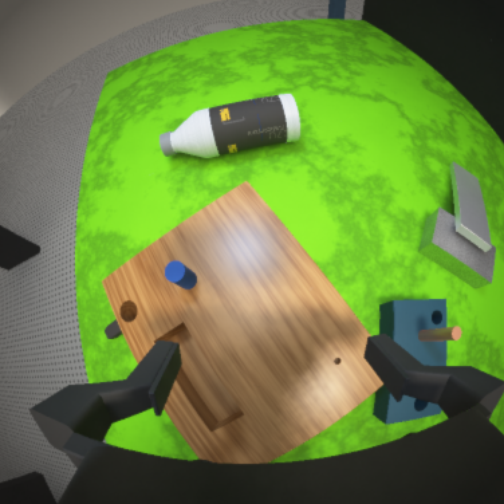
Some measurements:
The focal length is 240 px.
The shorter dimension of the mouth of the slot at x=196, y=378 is 27 millimeters.
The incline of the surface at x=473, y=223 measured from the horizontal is 14°.
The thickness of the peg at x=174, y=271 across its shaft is 14 millimeters.
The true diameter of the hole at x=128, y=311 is 17 millimeters.
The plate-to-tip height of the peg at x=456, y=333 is 49 millimeters.
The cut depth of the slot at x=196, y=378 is 21 millimeters.
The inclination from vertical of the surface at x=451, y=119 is 90°.
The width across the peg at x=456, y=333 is 10 millimeters.
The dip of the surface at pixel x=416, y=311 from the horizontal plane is 0°.
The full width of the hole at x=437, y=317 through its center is 14 millimeters.
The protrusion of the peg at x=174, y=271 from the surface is 24 millimeters.
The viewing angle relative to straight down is 20°.
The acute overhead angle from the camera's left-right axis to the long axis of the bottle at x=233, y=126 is 10°.
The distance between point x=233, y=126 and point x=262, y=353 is 218 millimeters.
